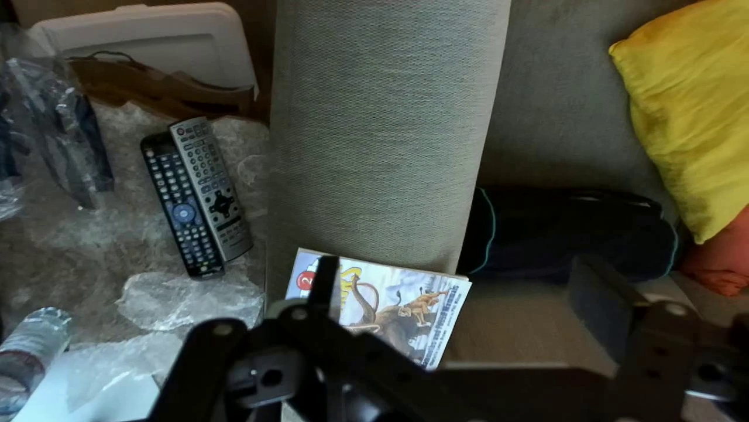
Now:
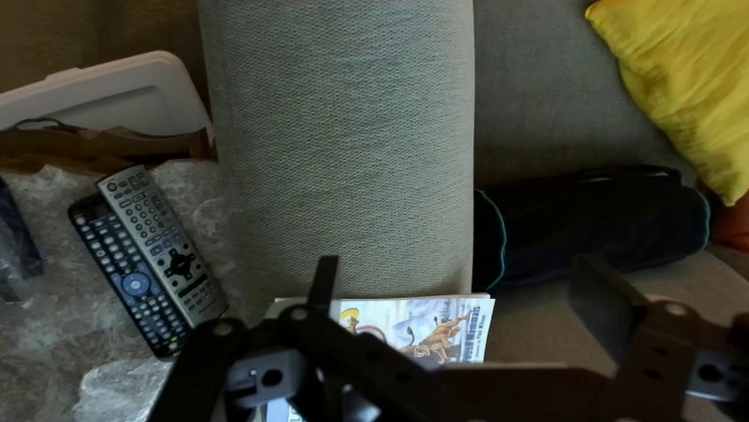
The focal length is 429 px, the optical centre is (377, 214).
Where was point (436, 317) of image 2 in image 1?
[422, 288]
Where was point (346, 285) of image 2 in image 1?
[356, 249]
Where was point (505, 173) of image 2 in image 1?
[508, 176]
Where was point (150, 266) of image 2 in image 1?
[197, 201]
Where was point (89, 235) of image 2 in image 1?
[154, 167]
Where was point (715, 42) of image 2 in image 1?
[718, 98]
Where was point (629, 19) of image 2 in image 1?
[647, 62]
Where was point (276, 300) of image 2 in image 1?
[298, 249]
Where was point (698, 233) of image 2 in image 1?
[663, 262]
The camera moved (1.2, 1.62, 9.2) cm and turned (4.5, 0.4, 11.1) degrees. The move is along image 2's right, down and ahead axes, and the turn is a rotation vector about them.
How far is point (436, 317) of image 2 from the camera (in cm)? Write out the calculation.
Match in image 1: (422, 288)
Lens distortion: small
Without the rotation = (422, 288) rotated by (-4.5, -0.4, -11.1) degrees = (437, 313)
Parallax in y = 313 − 317 = -4 px, too small to triangulate
Estimated depth ≈ 44.7 cm
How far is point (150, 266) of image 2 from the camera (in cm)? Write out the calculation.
Match in image 1: (197, 201)
Lens distortion: small
Without the rotation = (197, 201) rotated by (-4.5, -0.4, -11.1) degrees = (197, 270)
Parallax in x = 197 − 150 = 47 px
Pixels from centre = 197 − 377 = -180 px
Depth = (focal length × move right − pixels from centre × move ahead) / parallax = (429 × 1.2 − (-180) × 9.2) / 47 = (514.8 − (-1656)) / 47 = 2170.8 / 47 = 46.2 cm
